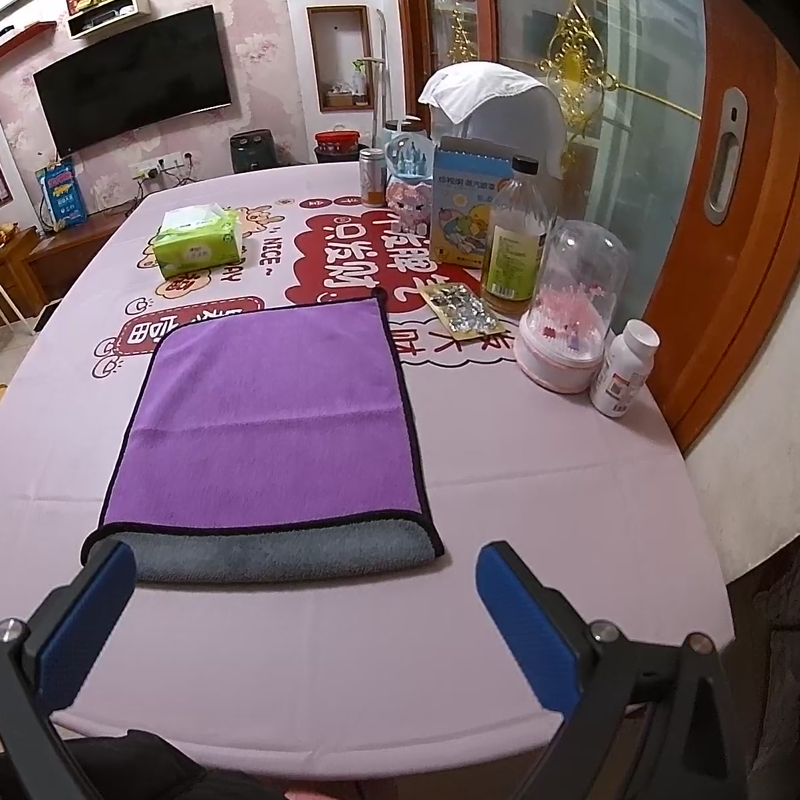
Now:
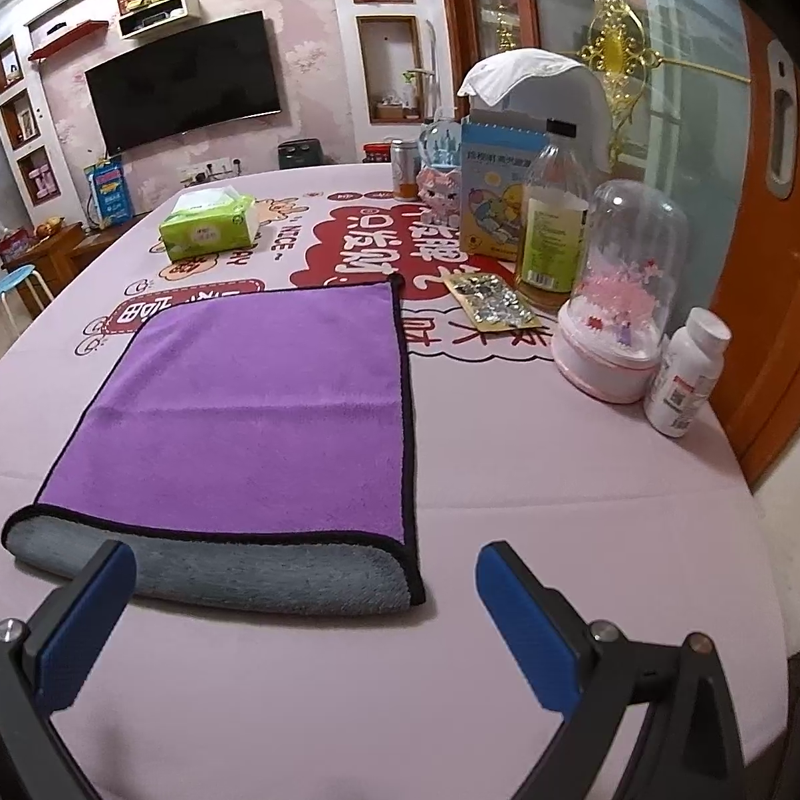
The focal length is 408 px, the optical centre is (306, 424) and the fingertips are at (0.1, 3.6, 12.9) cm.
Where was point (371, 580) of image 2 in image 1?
[405, 543]
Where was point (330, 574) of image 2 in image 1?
[376, 543]
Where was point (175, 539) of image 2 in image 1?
[249, 534]
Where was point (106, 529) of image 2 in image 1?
[184, 534]
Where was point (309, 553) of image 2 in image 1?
[357, 530]
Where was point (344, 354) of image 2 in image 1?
[347, 368]
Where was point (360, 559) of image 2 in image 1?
[395, 529]
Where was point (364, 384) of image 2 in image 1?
[370, 393]
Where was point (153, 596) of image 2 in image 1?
[241, 580]
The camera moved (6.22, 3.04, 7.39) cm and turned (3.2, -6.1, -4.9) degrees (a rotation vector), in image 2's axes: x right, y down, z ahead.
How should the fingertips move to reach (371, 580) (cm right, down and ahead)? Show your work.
In image 1: (405, 543)
Lens distortion: small
Without the rotation = (405, 543) rotated by (-3.2, 6.1, 4.9) degrees = (443, 583)
Shift in x = 443 - 371 = 72 px
Pixels from centre = 443 - 306 = 137 px
Depth = (focal length * move right - pixels from centre * move ahead) / shift = (408 * 6.22 - 137 * 7.39) / 72 = (2537.76 - 1012.43) / 72 = 1525.33 / 72 = 21.2 cm
Right of the camera ~ 3.6 cm
Down from the camera ~ 8.6 cm
Offset = (right, down, depth) - fingertips = (3.6, 8.6, 21.2) - (0.1, 3.6, 12.9) = (3.5, 5.0, 8.3) cm
Between the fingers? no
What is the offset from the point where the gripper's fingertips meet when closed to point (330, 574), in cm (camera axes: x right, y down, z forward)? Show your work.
In image 1: (376, 543)
Lens distortion: small
Without the rotation = (376, 543) rotated by (-3.2, 6.1, 4.9) degrees = (411, 579)
Shift in x = 411 - 330 = 81 px
Pixels from centre = 411 - 306 = 105 px
Depth = (focal length * move right - pixels from centre * move ahead) / shift = (408 * 6.22 - 105 * 7.39) / 81 = (2537.76 - 775.95) / 81 = 1761.81 / 81 = 21.8 cm
Right of the camera ~ 1.3 cm
Down from the camera ~ 8.4 cm
Offset = (right, down, depth) - fingertips = (1.3, 8.4, 21.8) - (0.1, 3.6, 12.9) = (1.2, 4.8, 8.9) cm
Between the fingers? no
